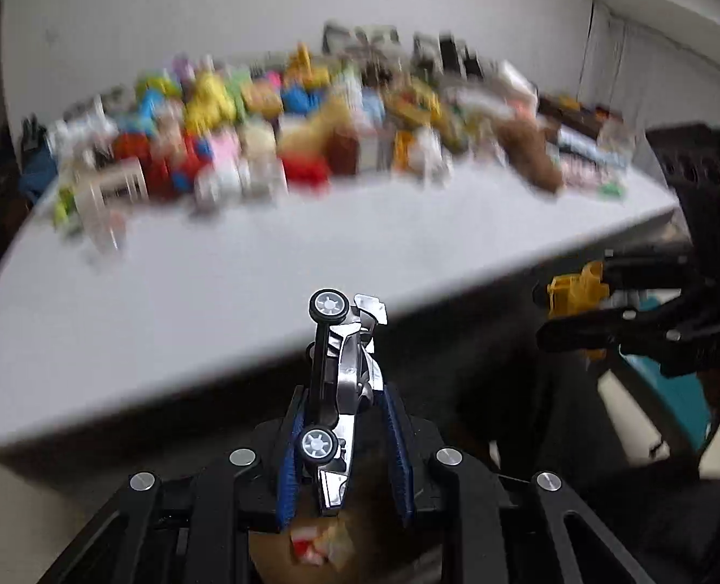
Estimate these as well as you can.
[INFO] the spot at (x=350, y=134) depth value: 30.6 cm
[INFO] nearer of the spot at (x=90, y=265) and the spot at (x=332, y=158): the spot at (x=90, y=265)
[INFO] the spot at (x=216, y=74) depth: 39.4 cm
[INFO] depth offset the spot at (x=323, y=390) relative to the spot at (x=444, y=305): -11.8 cm
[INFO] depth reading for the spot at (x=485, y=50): 204.1 cm
